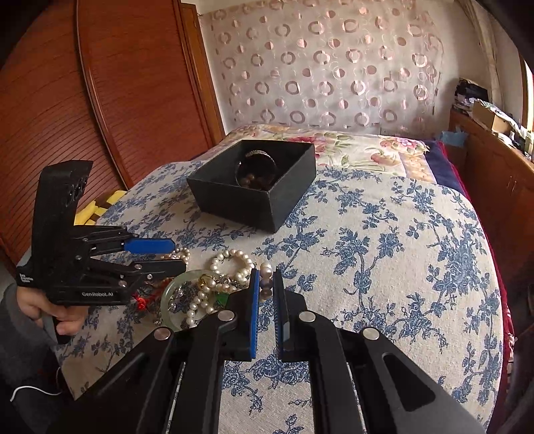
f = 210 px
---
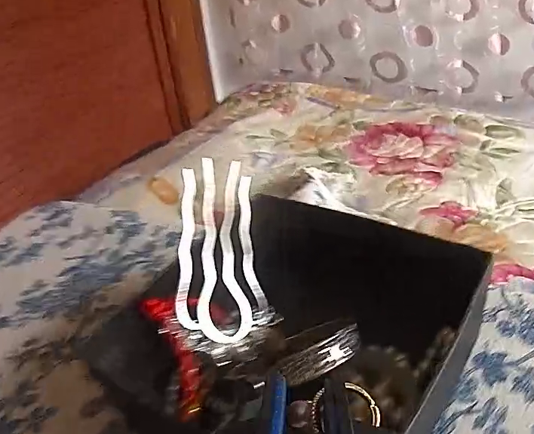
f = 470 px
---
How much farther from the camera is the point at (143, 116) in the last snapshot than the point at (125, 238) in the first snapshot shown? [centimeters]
104.3 centimetres
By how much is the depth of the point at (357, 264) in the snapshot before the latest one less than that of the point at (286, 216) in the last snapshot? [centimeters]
5.7 centimetres
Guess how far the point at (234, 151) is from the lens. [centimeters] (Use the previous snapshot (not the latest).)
about 30.7 centimetres
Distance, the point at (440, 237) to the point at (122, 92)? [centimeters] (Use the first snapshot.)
about 119.9 centimetres
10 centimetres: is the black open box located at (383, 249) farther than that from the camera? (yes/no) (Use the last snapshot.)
yes
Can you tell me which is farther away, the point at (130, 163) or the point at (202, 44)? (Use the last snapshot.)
the point at (202, 44)
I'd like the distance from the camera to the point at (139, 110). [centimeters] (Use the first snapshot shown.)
about 77.5 centimetres
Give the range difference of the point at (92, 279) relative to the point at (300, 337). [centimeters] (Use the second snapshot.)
about 10.1 centimetres
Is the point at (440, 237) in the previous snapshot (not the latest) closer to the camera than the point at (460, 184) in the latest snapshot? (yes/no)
yes
